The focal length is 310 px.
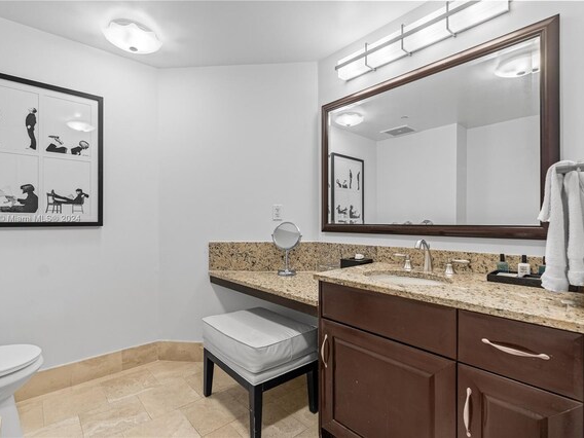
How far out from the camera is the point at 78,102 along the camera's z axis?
199 centimetres

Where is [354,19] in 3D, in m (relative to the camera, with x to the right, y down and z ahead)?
(0.36, -1.16, 1.82)

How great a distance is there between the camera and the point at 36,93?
72.3 inches

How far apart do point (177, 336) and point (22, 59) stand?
2.11 meters

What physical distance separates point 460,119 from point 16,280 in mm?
2666

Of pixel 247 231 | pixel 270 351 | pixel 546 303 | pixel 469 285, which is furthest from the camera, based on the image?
pixel 247 231

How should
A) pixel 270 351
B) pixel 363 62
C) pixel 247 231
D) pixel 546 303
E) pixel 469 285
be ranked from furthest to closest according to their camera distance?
pixel 247 231 → pixel 363 62 → pixel 270 351 → pixel 469 285 → pixel 546 303

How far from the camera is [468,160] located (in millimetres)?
1574

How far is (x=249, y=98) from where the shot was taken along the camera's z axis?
2.34m

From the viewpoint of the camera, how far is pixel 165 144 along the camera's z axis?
236 centimetres

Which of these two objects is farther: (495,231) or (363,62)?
(363,62)

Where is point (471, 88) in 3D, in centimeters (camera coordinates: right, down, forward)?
(88, -64, 157)

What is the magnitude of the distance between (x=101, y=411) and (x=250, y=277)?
1131 mm

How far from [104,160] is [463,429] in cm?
242

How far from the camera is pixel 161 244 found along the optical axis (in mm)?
2376

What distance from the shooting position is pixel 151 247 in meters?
2.35

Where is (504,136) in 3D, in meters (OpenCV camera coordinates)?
(0.96, -0.38, 1.46)

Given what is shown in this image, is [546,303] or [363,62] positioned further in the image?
[363,62]

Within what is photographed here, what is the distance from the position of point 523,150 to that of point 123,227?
2.41 m

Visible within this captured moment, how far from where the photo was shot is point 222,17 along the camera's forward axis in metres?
1.79

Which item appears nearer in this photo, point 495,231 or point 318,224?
point 495,231

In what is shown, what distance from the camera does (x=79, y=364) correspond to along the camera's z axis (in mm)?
2014

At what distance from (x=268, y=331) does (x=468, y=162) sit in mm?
1328
